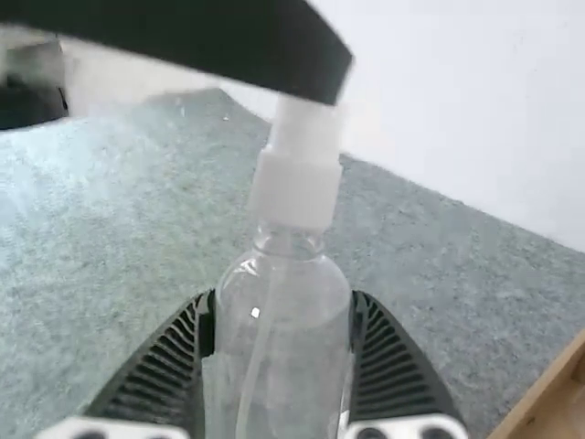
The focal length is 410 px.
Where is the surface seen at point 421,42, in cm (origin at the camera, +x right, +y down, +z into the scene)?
(12.9, -18.8, 43.9)

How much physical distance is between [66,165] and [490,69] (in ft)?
1.392

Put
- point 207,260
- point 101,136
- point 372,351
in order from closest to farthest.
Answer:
point 372,351 < point 207,260 < point 101,136

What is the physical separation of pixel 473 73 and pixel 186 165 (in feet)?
0.995

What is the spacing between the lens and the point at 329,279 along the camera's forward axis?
0.114 meters

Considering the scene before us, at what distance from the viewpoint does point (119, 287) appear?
0.293 meters

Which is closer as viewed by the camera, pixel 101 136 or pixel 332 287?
pixel 332 287

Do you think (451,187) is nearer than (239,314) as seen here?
No

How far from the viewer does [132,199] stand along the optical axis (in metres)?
0.367

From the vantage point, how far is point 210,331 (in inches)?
4.59

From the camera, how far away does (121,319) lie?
273mm

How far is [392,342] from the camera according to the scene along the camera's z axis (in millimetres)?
101

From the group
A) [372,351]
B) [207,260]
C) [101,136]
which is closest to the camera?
[372,351]

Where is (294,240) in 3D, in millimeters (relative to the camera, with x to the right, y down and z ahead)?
(-1, 5, 107)

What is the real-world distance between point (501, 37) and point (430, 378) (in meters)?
0.399

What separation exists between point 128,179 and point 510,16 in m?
0.383

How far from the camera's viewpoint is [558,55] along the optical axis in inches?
14.43

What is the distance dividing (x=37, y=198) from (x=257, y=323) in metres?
0.336

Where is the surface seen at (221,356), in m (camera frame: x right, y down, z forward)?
(-0.022, 0.039, 0.117)

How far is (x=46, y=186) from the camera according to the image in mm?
375

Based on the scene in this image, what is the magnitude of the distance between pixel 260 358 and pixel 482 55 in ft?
1.324

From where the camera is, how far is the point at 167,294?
290 mm
